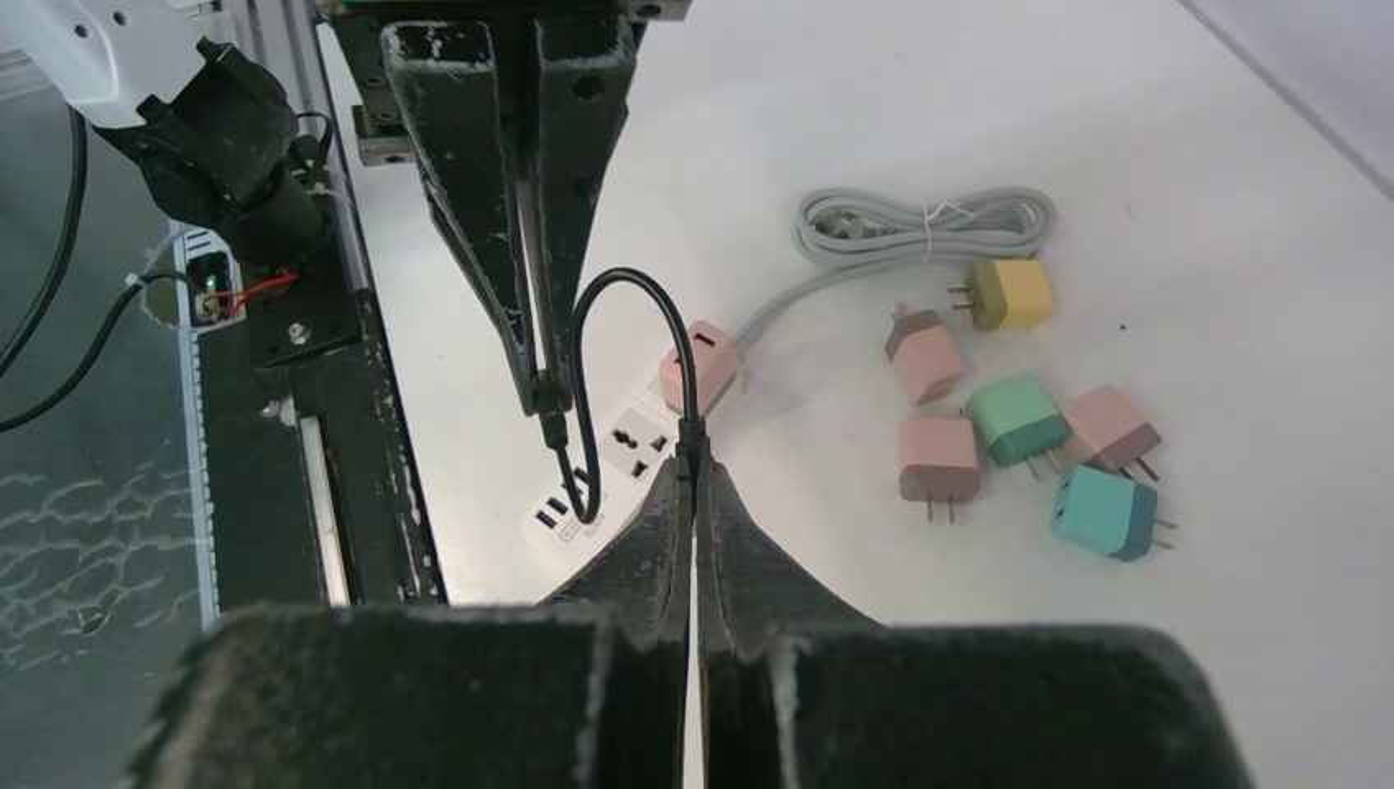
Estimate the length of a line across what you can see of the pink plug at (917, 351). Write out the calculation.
Actual size ~ 3.9 cm
Endpoints: (892, 366), (949, 333)
Size in pixels = sqrt((949 - 892)**2 + (366 - 333)**2) = 66 px
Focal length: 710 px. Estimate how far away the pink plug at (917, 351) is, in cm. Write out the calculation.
Distance from the camera = focal length * actual size / size in pixels = 710 * 3.9 / 66 = 42.0 cm
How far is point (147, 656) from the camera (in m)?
0.389
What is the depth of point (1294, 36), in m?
0.561
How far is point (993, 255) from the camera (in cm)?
47.3
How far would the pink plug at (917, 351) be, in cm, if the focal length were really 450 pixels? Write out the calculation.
Distance from the camera = focal length * actual size / size in pixels = 450 * 3.9 / 66 = 26.6 cm
